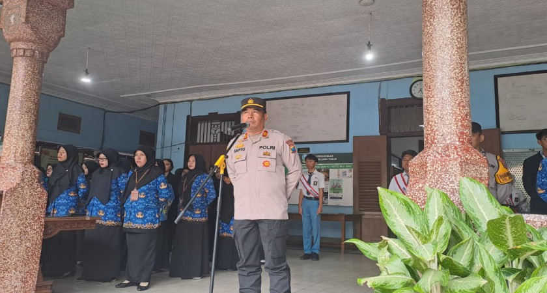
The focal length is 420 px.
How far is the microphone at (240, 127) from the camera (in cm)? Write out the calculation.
Opposite edges: (229, 128), (249, 126)
Actual span parallel to the image plane ≈ 13.7 cm
Span in the image = sqrt((249 - 229)^2 + (128 - 126)^2) = 20 px
Depth = focal length * actual span / span in the image = 420 * 13.7 / 20 = 287.7 cm
